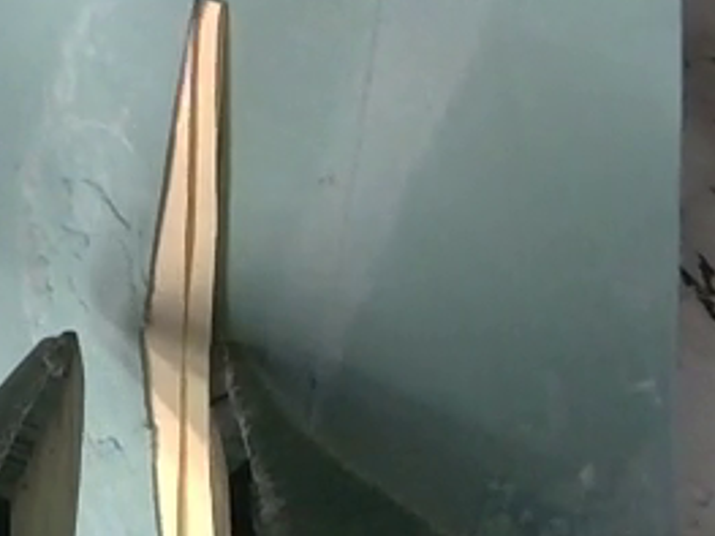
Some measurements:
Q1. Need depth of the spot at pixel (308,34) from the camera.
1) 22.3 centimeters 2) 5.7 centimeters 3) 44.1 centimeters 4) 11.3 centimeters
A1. 4) 11.3 centimeters

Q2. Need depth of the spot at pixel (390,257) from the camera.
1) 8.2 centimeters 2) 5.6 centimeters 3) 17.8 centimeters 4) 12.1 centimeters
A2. 4) 12.1 centimeters

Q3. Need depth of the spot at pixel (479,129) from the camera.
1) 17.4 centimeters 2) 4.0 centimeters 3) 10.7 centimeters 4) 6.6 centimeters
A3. 3) 10.7 centimeters

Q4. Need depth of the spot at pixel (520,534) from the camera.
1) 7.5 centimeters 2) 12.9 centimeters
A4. 2) 12.9 centimeters

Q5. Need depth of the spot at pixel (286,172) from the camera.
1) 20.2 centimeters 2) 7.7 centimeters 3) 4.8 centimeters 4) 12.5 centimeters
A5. 4) 12.5 centimeters

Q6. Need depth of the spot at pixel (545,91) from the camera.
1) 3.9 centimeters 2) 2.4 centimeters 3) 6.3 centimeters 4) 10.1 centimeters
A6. 4) 10.1 centimeters

